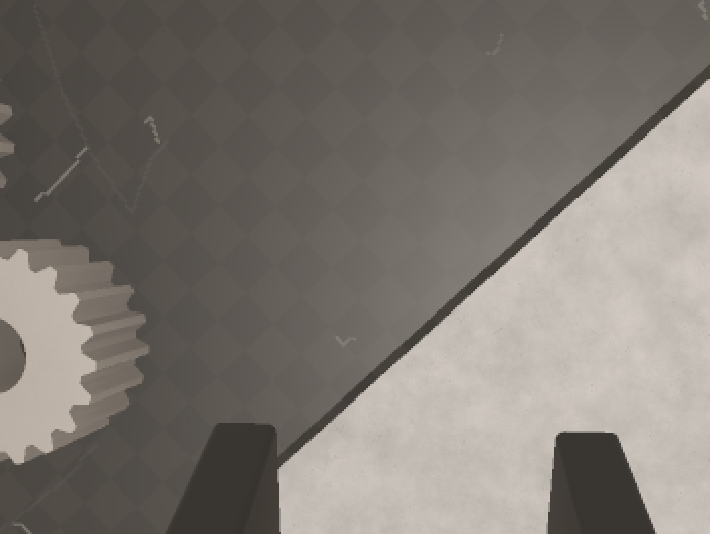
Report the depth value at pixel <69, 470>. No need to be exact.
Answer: Around 20 cm
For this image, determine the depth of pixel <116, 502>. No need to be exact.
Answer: Around 19 cm
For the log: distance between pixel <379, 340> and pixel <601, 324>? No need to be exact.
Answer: Around 90 cm
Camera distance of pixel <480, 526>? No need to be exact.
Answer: Around 107 cm
